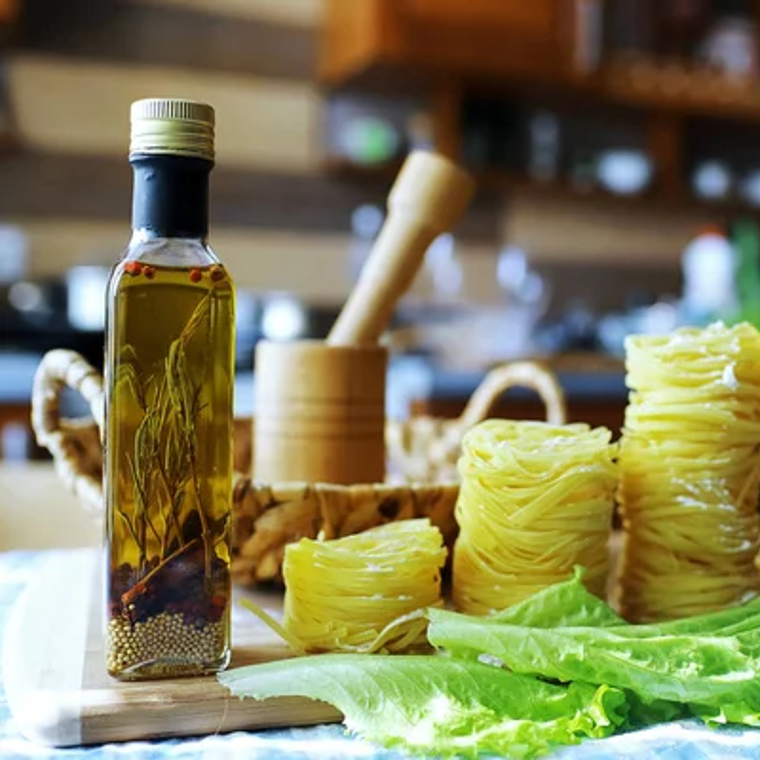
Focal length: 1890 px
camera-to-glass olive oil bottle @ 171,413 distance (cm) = 71.3
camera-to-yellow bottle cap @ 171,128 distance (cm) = 70.7
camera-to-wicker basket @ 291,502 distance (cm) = 81.5
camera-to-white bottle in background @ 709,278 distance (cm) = 245.3
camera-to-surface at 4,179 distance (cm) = 211.2
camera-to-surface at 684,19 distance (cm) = 263.6
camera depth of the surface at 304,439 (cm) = 86.2
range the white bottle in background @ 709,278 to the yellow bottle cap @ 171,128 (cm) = 177.7
